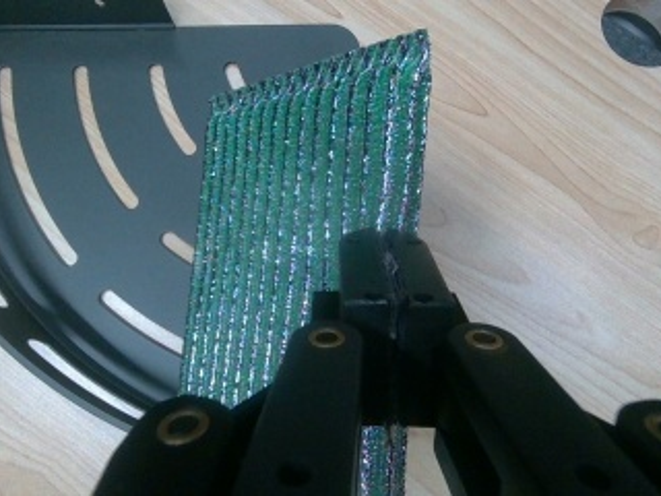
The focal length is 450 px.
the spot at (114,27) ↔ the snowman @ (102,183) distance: can't see any snowman
the spot at (230,331)/the spot at (333,149) closer to camera: the spot at (333,149)
black quarter-round slotted tray (x, y): (290,52)
depth of the silvery glint @ (310,187): 136 mm
